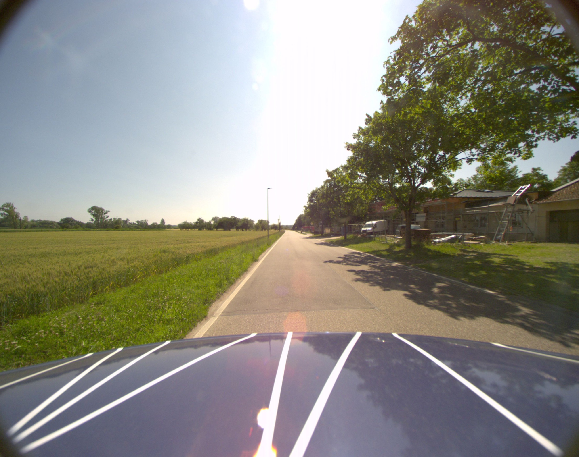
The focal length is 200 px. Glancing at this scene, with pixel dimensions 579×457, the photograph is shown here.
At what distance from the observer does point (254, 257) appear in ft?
35.0

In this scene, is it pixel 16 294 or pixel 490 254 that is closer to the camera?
pixel 16 294

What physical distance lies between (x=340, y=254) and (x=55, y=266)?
1233 centimetres

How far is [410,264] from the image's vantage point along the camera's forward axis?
9357mm

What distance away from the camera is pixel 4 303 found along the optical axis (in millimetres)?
3357

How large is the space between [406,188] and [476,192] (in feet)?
66.8

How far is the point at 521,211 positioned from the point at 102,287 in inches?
1139

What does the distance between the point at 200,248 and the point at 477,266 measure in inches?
547

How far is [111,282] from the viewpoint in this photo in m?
5.29

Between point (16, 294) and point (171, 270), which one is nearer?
point (16, 294)

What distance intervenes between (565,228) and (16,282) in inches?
1257

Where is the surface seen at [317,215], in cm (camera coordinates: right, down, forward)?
(540, -302, 4043)

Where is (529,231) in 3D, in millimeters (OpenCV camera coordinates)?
(20823, 83, 17696)

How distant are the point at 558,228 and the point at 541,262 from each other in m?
15.0

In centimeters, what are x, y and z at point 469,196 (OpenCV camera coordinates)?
(2104, -397, 2385)

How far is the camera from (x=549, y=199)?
51.8ft

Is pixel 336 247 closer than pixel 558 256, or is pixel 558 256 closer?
pixel 558 256

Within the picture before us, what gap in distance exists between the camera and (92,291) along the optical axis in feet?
15.8

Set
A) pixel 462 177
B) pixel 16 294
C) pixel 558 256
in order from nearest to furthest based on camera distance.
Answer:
pixel 16 294
pixel 558 256
pixel 462 177

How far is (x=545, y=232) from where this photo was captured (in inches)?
657

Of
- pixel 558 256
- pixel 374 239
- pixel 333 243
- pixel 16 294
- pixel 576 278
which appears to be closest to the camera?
pixel 16 294

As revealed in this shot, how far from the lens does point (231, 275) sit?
256 inches

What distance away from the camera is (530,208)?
1712cm
